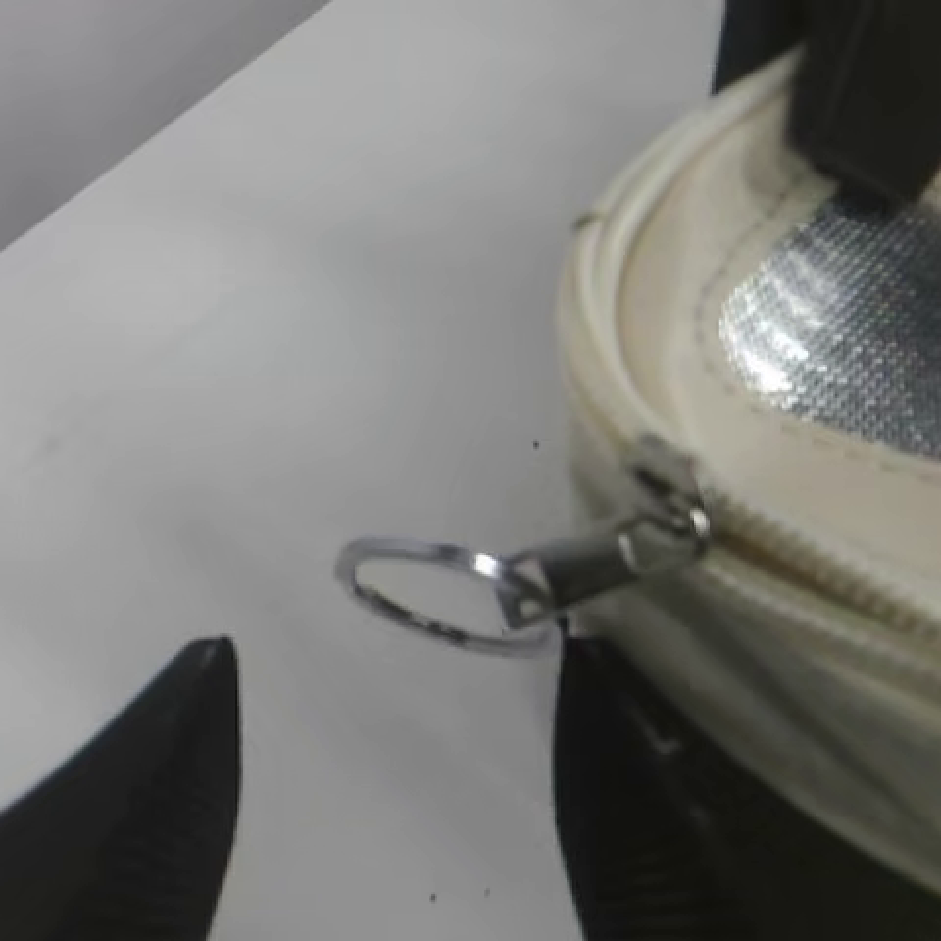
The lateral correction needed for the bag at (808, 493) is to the right.
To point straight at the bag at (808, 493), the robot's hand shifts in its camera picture up.
